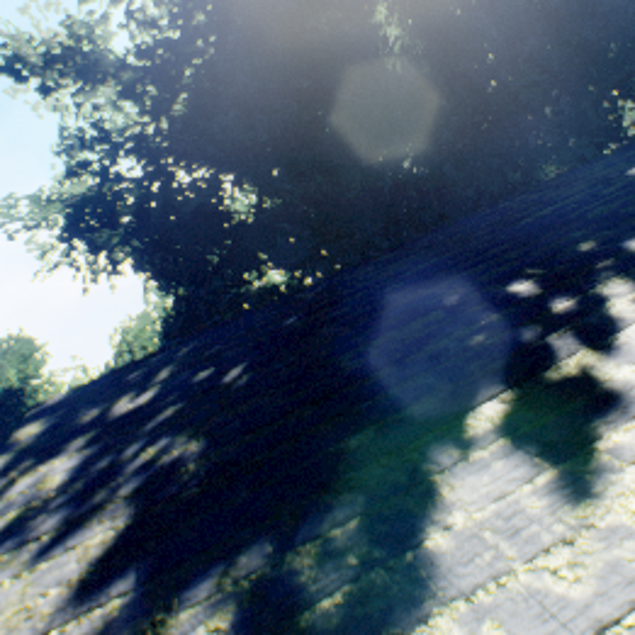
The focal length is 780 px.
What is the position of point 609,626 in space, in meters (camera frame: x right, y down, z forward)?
(0.61, 0.63, 1.66)

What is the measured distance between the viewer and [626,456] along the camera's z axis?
225cm

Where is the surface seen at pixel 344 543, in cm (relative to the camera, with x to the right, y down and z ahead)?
(10, 68, 252)

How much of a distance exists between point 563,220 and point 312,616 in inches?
181

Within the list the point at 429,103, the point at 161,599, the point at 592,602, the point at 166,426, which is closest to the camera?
the point at 592,602

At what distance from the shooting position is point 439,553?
2221mm

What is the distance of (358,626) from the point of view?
2.07m

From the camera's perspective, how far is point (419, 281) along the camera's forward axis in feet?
19.9

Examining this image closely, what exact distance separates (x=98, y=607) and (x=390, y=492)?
1052 millimetres

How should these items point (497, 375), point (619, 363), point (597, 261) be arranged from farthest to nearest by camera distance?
point (597, 261) > point (497, 375) > point (619, 363)

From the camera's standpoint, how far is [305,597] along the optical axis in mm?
2325

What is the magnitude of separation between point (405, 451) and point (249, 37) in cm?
2178

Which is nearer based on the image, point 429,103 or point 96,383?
point 96,383

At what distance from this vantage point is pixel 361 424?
3483 millimetres

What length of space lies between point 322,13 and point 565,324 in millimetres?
22070

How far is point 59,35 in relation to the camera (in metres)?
23.5

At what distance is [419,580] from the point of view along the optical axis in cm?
214

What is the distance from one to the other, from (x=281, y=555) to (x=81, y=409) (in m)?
4.35

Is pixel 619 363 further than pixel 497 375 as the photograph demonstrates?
No

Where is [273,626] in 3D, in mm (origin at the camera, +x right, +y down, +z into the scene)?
(-102, 812, 2258)

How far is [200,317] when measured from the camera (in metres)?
25.8

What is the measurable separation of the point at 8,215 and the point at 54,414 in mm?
19846

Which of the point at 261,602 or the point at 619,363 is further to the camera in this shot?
the point at 619,363
